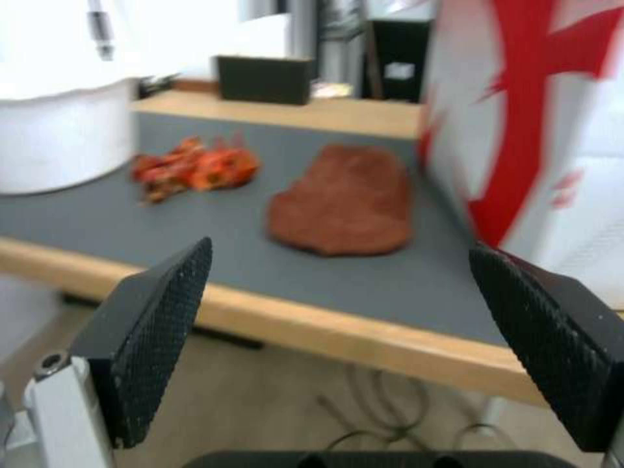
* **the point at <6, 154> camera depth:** 35.6cm
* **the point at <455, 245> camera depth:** 30.5cm
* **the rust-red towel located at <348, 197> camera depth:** 33.4cm
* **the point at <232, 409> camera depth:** 106.8cm
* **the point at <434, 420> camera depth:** 101.6cm
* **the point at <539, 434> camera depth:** 95.8cm
